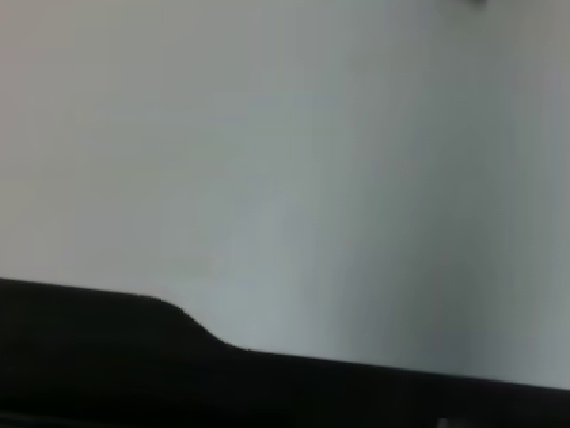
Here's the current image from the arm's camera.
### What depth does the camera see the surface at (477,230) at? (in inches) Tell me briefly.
The range from the camera to the surface at (477,230) is 20 in.

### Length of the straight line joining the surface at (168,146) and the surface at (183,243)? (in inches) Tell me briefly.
The surface at (168,146) and the surface at (183,243) sit about 2 in from each other.

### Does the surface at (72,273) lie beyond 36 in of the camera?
No.

